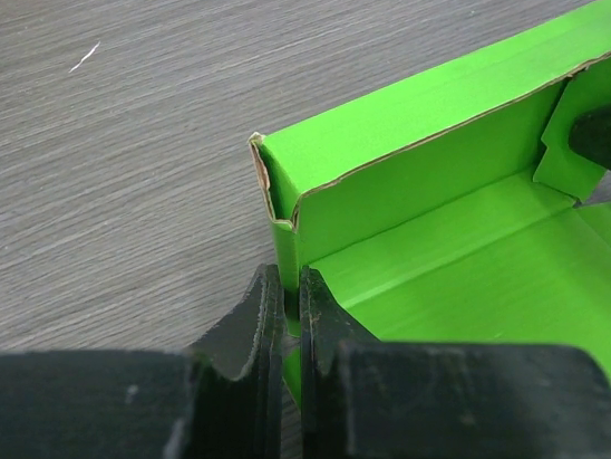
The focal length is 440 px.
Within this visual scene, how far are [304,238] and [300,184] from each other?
0.184 ft

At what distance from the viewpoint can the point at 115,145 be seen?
0.679 ft

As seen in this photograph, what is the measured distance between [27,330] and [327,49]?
19.1 centimetres

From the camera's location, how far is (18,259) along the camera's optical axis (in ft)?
0.591

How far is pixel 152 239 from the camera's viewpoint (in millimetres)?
183

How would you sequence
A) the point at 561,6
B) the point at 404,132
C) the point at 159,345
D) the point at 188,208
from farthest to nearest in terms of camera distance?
1. the point at 561,6
2. the point at 188,208
3. the point at 159,345
4. the point at 404,132

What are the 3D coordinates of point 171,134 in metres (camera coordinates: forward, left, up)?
(0.209, 0.064, 0.045)

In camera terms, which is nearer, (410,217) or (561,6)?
(410,217)

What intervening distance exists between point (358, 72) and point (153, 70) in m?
0.108

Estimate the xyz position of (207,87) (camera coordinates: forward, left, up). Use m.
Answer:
(0.222, 0.050, 0.072)

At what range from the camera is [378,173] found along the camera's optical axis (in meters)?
0.140

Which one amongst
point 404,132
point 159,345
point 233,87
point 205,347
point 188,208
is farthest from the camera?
point 233,87

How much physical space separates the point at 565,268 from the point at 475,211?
40 millimetres

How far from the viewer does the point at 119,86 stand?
0.225m

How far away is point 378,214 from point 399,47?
116mm

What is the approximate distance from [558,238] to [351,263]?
0.083 m

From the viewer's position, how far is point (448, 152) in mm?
149

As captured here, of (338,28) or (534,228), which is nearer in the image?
(534,228)

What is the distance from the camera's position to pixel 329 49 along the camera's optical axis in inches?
9.15

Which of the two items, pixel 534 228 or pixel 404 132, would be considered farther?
pixel 534 228

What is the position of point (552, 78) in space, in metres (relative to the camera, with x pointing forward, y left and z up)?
(0.110, -0.063, 0.038)

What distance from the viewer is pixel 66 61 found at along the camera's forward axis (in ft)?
0.773

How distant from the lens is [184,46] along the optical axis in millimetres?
238
